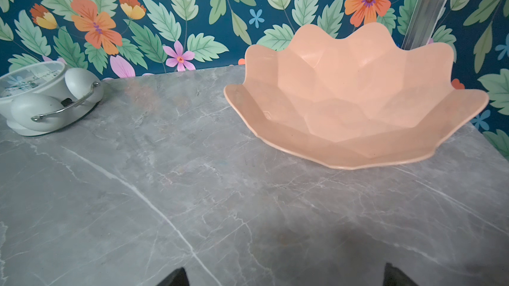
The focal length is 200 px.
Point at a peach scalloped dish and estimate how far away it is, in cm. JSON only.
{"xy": [353, 102], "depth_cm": 27.5}
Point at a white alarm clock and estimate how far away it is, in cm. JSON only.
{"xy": [47, 94], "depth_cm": 27.4}
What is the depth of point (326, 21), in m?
0.377
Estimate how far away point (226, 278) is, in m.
0.161
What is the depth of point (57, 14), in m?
0.344
